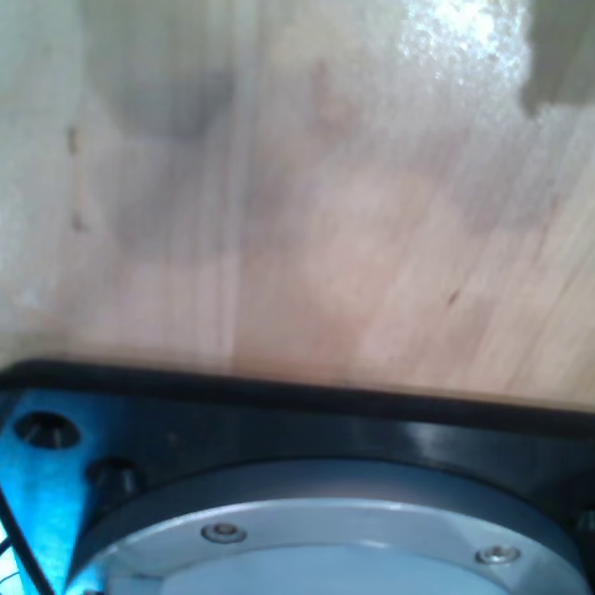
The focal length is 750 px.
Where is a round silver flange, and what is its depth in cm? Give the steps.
Location: (327, 527)
Edges: (96, 527), (557, 527)
Span in the image = 557 - 96 = 461 px
Actual span: about 9.1 cm
Depth = focal length * actual span / span in the image = 750 * 9.1 / 461 = 14.8 cm
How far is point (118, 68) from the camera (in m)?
0.096
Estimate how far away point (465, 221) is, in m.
0.112
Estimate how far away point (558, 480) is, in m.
0.148
